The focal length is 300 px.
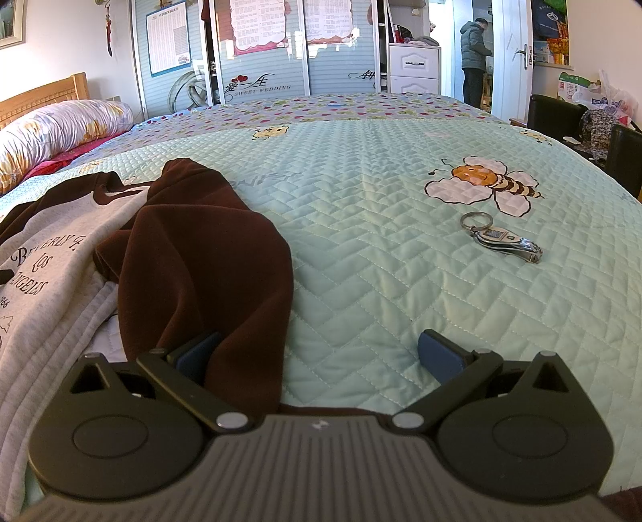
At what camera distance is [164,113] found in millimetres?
1896

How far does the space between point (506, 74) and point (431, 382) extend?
2.726 metres

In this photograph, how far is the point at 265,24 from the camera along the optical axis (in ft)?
4.984

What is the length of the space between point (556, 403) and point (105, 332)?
20.7cm

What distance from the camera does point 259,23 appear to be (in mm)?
1513

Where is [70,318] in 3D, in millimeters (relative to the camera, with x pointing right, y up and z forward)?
(-148, -31, 128)

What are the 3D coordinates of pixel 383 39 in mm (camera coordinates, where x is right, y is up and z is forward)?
(394, 1478, 1538)

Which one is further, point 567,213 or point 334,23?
point 334,23

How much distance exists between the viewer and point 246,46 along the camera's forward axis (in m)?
1.612

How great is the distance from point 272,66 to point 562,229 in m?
2.075

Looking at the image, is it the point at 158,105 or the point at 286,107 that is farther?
the point at 158,105

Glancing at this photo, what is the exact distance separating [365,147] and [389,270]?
25.4 cm

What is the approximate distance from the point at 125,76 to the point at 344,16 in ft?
5.414

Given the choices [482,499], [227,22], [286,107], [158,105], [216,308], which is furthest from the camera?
[158,105]

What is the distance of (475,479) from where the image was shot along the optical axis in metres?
0.038

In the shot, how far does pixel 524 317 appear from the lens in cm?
13.9

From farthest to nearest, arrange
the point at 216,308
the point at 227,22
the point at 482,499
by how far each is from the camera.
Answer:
the point at 227,22 → the point at 216,308 → the point at 482,499

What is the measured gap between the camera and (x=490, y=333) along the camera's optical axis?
0.135 meters

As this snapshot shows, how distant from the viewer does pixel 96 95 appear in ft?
4.439

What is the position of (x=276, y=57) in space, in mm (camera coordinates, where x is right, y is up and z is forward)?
(-315, 1396, 1665)

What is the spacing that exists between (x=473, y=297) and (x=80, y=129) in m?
1.278

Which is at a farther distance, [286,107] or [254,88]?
[254,88]

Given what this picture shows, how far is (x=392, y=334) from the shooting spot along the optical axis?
14.2 centimetres
